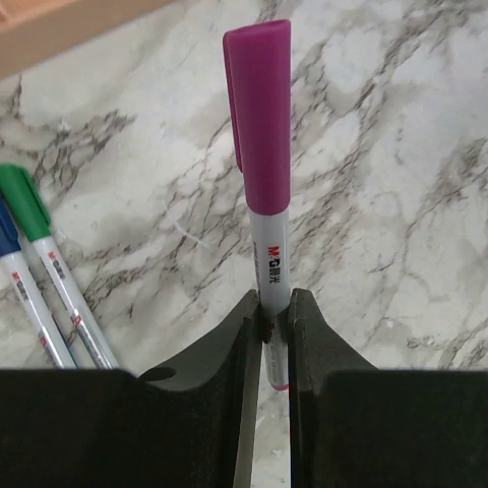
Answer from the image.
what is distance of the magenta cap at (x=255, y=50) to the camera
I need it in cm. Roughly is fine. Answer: The camera is 7 centimetres from the magenta cap at (x=255, y=50).
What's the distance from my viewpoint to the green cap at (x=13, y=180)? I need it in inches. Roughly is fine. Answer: Looks like 8 inches.
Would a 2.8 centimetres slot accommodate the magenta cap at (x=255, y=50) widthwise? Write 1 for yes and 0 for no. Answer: 1
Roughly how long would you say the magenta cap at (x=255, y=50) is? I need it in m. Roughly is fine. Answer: around 0.04 metres
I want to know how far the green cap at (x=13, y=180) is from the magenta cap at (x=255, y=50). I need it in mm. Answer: It's about 186 millimetres.
